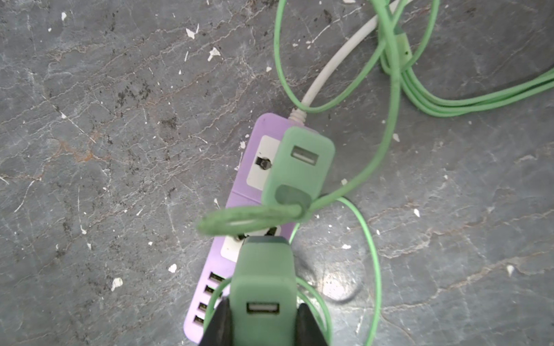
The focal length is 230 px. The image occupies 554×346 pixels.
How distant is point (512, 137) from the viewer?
0.180 meters

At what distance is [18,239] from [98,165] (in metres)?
0.099

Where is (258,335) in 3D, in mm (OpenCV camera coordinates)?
(-6, 49, 72)

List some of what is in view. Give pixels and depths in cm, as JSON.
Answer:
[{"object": "green plug", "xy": [262, 278], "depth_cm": 8.4}]

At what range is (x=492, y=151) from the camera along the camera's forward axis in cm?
18.0

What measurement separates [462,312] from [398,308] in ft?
0.155

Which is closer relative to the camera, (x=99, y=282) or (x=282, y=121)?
(x=282, y=121)

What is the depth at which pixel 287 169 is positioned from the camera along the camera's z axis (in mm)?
108

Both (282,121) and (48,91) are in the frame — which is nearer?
(282,121)

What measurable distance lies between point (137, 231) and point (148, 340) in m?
0.088

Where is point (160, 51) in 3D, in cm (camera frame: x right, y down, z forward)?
(-9.6, -9.3, 18.7)

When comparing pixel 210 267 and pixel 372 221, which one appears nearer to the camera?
pixel 210 267

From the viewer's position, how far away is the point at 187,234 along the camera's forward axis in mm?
186

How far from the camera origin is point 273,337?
0.071 metres

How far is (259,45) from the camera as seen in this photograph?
18.5cm

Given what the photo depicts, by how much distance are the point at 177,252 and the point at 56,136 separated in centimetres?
14.1

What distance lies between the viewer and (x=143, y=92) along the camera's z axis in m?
0.187

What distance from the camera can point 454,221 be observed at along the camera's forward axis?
0.592 ft
